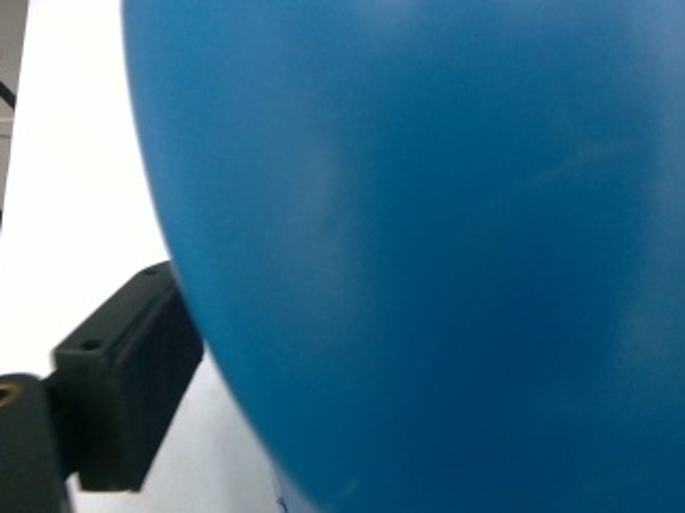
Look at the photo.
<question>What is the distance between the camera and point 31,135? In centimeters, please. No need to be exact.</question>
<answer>26 cm.</answer>
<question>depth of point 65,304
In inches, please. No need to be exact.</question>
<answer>8 in.</answer>
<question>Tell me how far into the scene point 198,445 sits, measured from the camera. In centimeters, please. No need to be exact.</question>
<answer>17 cm.</answer>
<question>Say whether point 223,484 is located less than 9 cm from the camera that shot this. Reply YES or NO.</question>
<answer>NO.</answer>
